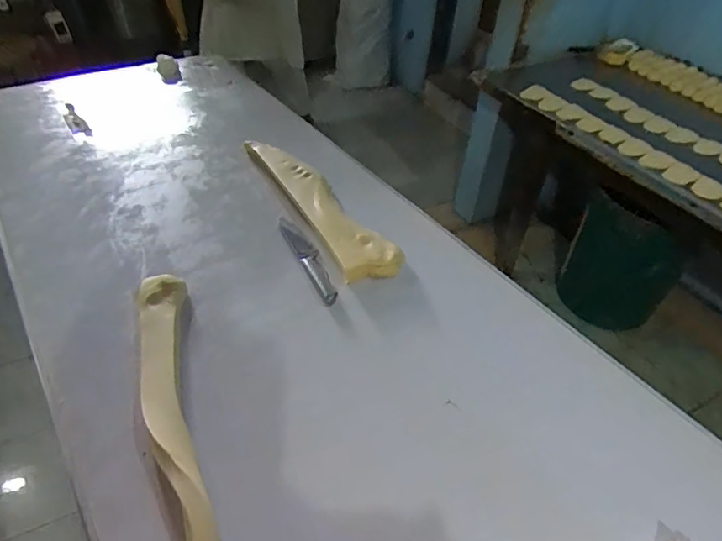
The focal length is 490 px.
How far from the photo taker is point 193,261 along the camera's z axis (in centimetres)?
97.4

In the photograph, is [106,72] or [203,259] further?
[106,72]

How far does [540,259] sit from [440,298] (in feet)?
4.776

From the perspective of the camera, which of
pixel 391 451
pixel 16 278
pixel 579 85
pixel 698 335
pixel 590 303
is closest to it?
pixel 391 451

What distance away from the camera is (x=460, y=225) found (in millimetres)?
2571

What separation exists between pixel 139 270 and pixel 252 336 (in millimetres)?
266

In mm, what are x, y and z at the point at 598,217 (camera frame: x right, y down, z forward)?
(955, -214, 1985)

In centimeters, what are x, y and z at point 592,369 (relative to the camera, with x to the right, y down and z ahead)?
(37.2, 15.9, 79.6)

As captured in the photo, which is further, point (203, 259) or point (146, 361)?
point (203, 259)

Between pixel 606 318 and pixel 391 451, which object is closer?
pixel 391 451

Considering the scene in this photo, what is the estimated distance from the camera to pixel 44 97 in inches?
58.65

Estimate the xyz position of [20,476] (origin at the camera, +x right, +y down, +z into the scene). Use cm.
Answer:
(-114.3, 69.3, 165.8)

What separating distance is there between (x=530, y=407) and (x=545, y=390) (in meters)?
0.036

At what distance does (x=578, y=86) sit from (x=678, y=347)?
1.100 m

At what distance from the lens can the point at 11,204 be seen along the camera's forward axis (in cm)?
107.2

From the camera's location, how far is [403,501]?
712mm

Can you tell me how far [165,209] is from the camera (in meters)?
1.103

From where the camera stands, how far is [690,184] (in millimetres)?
1275

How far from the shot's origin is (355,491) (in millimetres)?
733

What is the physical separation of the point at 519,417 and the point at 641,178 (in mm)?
929

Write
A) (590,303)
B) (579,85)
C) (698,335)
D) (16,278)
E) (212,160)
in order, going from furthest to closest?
(590,303)
(698,335)
(579,85)
(212,160)
(16,278)

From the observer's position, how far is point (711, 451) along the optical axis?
0.727 m

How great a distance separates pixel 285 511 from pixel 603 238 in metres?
1.772
